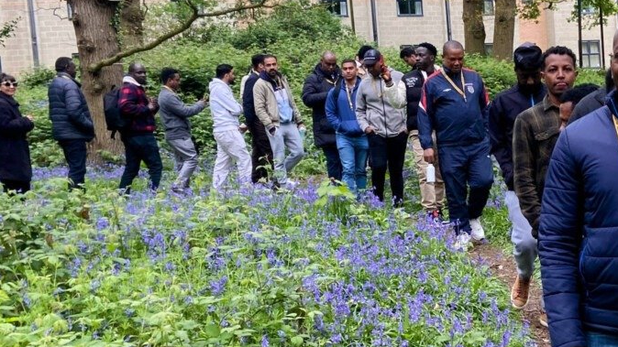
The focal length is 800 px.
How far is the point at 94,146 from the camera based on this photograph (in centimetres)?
1634

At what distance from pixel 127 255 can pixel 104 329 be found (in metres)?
1.92

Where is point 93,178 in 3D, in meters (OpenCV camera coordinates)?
(-3.40, 0.09, 12.72)

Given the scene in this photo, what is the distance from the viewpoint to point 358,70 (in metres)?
10.6

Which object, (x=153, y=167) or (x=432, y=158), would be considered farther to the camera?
(x=153, y=167)

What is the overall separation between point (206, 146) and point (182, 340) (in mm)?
14295

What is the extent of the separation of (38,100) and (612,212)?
75.5 feet

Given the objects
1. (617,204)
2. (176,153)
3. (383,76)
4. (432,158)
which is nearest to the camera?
(617,204)

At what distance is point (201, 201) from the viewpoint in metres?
8.08

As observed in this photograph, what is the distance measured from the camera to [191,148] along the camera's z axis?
1137cm

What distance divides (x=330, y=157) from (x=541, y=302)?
5.05 m

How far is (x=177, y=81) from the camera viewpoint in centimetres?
1148

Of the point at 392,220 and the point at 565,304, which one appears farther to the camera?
the point at 392,220

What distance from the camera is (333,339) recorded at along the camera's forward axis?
15.9 feet

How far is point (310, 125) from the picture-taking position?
19430mm

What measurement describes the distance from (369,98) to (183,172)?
302 cm

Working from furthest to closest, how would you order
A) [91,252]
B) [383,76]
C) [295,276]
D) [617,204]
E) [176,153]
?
[176,153] → [383,76] → [91,252] → [295,276] → [617,204]

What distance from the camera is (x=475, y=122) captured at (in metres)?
8.20

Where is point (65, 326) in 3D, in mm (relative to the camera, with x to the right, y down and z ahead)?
(-1395, 878, 4638)

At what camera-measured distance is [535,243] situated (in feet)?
19.1

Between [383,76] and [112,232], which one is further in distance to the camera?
[383,76]

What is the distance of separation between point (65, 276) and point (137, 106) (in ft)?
14.7

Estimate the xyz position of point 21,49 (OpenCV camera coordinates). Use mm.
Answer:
(-13415, -5780, 37687)
